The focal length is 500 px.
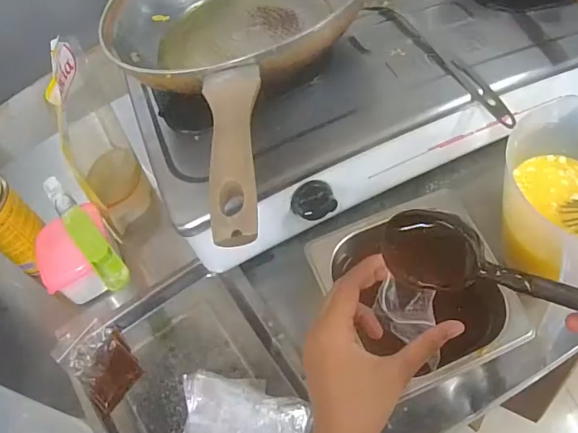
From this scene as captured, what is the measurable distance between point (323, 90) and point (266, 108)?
91 mm

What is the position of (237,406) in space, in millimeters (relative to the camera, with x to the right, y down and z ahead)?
(-57, 190, 480)

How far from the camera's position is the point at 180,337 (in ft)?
1.86

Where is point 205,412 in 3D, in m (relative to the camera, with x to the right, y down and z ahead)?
(-0.093, 0.201, 0.490)

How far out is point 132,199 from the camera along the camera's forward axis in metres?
0.63

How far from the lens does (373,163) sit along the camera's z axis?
537 millimetres

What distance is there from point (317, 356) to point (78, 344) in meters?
0.35

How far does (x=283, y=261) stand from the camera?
622 millimetres

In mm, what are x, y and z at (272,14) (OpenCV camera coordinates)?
(-29, -249, 579)

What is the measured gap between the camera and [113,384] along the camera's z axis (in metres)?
0.52

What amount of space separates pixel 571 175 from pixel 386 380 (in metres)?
0.32

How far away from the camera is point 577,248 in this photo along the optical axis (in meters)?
0.36

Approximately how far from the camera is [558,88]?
21.94 inches

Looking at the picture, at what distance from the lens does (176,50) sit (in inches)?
23.27

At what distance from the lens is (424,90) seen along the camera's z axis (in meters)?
0.53

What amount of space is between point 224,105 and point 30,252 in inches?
14.70
